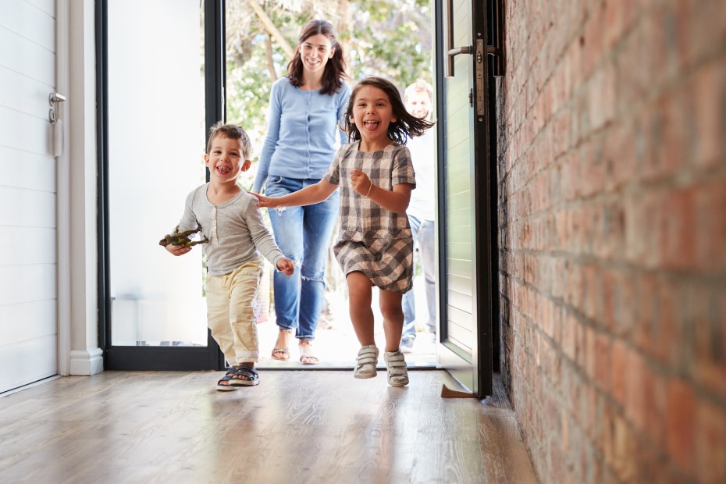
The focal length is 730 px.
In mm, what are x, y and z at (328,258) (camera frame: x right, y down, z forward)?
(-304, 140, 6422)

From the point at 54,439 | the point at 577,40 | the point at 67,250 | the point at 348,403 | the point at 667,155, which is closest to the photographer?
the point at 667,155

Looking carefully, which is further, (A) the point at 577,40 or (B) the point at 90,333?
(B) the point at 90,333

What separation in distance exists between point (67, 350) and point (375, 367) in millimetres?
1364

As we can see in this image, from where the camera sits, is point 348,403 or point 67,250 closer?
point 348,403

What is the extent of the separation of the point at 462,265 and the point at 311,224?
106cm

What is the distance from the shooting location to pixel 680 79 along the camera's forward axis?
583mm

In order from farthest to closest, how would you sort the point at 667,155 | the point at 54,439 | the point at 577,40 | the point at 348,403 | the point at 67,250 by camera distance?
the point at 67,250 → the point at 348,403 → the point at 54,439 → the point at 577,40 → the point at 667,155

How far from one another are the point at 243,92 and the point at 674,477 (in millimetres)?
6575

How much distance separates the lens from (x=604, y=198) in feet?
2.86

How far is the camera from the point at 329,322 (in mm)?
5953

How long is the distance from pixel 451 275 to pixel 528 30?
5.21 feet

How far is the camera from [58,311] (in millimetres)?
3189

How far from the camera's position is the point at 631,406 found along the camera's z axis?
77 centimetres

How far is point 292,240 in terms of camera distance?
11.8ft

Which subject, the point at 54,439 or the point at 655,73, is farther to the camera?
the point at 54,439

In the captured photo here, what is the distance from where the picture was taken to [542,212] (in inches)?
57.4

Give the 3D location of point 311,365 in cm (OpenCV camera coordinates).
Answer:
(-23, 56, 333)

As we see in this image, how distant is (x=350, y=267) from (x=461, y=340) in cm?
52

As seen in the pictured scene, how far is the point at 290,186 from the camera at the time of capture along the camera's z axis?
11.9ft

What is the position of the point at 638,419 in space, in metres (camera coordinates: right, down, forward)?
(0.28, 0.18, 0.74)

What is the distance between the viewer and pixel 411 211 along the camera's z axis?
14.1ft

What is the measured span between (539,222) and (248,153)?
5.76 ft
